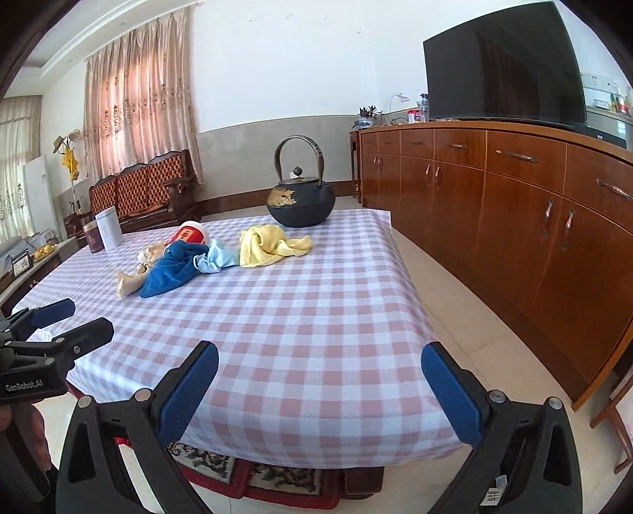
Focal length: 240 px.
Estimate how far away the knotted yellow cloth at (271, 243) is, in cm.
37.0
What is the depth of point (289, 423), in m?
0.15
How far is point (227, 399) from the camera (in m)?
0.16
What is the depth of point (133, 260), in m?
0.45
